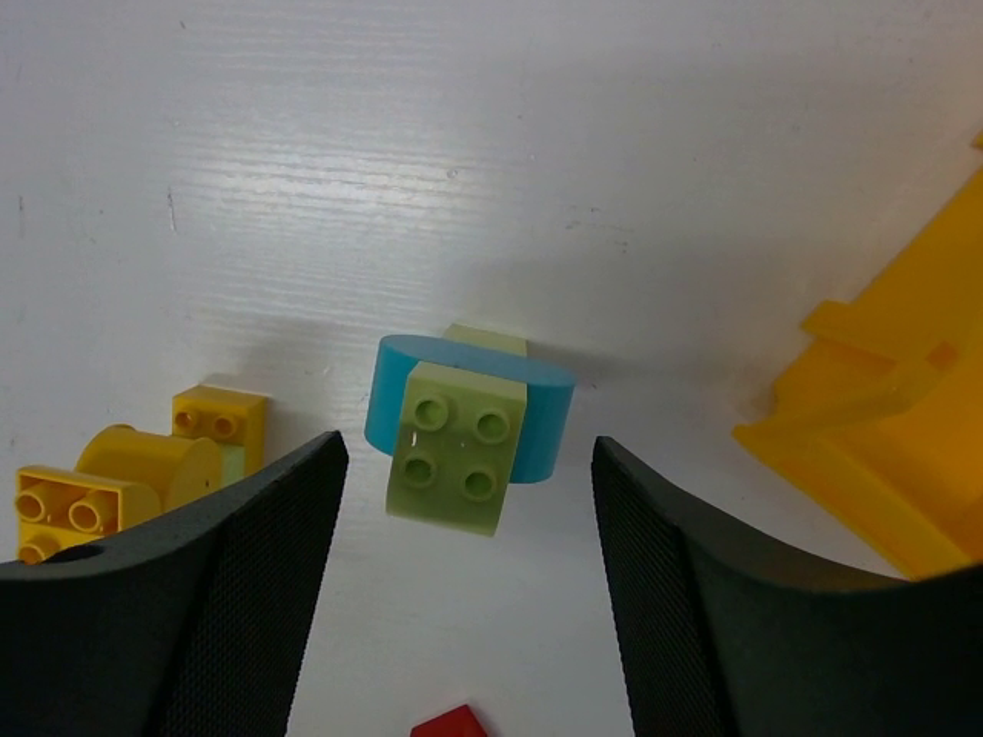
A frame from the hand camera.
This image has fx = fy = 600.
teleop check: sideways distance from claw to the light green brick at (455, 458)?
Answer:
Left by 0.3 cm
